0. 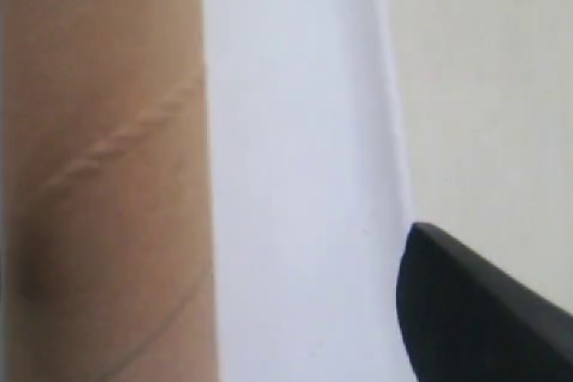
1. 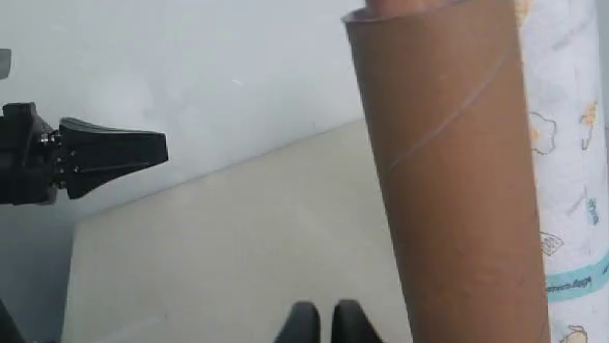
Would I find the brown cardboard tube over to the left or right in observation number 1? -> right
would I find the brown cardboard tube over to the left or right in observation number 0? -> left
